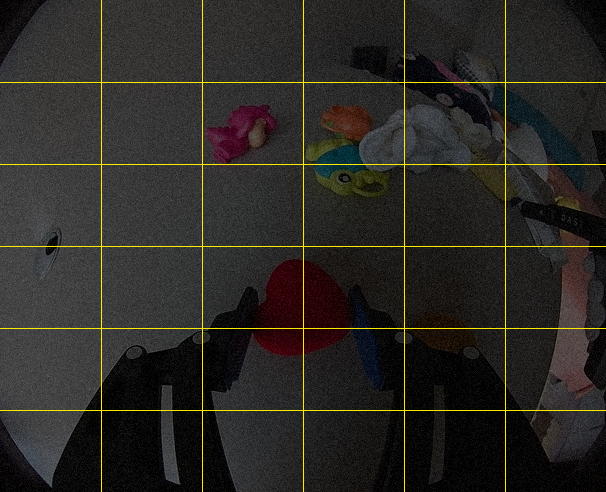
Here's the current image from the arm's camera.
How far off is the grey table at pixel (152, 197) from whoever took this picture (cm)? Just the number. 17.6
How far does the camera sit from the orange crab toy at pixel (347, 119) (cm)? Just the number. 19.3
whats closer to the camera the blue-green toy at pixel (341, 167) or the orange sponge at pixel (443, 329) orange sponge
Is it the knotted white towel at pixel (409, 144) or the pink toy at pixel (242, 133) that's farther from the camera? pink toy
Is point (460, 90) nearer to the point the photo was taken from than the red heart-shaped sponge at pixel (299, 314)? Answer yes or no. No.
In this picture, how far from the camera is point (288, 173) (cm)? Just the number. 19.0
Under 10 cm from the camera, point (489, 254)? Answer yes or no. No.
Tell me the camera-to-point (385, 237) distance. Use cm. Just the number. 16.0
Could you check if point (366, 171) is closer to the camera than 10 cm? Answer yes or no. No.
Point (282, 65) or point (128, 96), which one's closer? point (128, 96)
